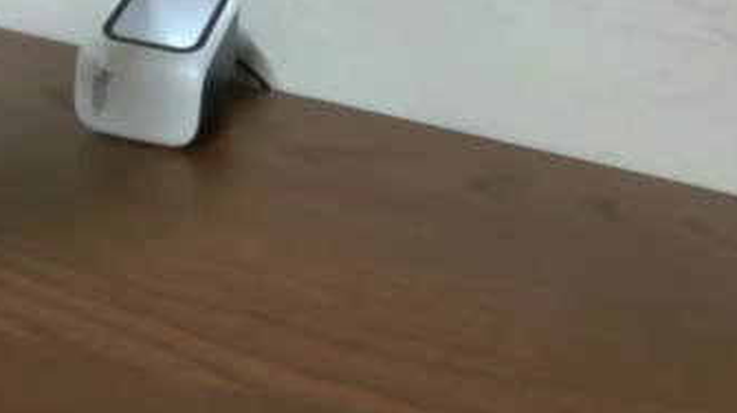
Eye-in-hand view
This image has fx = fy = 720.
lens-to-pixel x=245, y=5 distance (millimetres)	609
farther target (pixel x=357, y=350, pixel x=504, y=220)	pixel x=504, y=220
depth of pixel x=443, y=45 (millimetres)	592
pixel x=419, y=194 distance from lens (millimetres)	514
